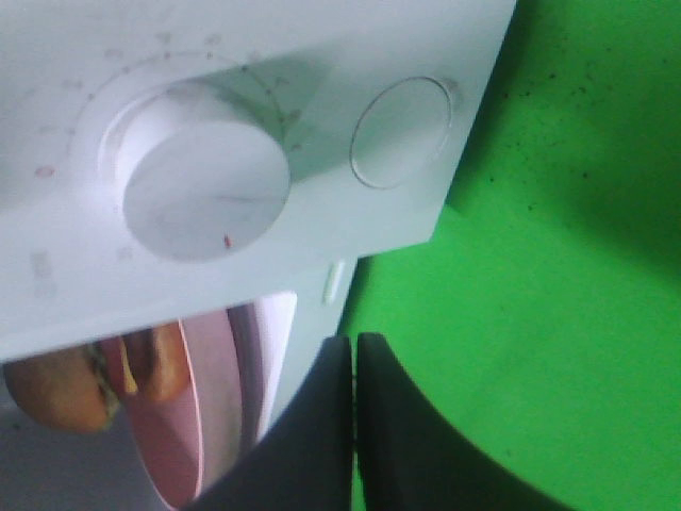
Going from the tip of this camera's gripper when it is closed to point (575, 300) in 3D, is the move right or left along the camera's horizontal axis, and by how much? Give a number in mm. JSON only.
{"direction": "right", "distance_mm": 72}

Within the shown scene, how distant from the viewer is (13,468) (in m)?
0.397

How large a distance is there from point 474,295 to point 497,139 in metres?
0.058

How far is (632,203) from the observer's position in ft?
0.485

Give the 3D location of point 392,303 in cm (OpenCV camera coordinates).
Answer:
(2.4, 3.1, 24.5)

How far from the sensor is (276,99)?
0.393ft

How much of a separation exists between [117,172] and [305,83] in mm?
45

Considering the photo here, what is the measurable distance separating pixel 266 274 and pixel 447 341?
0.096 metres

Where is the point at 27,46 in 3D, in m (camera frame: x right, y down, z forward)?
(-0.053, -0.032, 0.090)

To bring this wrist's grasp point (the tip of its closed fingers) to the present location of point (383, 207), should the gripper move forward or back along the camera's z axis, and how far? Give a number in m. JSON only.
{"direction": "forward", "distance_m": 0.041}

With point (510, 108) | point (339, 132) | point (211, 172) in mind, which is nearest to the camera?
point (211, 172)

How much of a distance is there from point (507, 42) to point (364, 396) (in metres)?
0.131

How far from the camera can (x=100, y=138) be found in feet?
0.346

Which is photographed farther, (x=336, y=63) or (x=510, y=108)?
(x=510, y=108)

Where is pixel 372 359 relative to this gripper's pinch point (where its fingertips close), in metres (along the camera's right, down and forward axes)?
(0.006, -0.007, -0.017)

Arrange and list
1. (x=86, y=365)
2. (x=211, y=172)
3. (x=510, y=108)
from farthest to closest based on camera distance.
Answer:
1. (x=86, y=365)
2. (x=510, y=108)
3. (x=211, y=172)

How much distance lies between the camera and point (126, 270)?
5.07 inches

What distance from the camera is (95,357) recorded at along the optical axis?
348mm

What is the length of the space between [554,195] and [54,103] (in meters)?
0.138

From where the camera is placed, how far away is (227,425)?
277 mm

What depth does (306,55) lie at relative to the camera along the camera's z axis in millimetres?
117

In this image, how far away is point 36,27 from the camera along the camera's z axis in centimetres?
8.9

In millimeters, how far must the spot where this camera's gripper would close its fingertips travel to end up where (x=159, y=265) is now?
53

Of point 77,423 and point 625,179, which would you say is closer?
point 625,179

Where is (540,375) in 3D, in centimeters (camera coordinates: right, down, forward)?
(6.7, 4.7, 18.1)

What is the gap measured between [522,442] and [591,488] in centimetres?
2.6
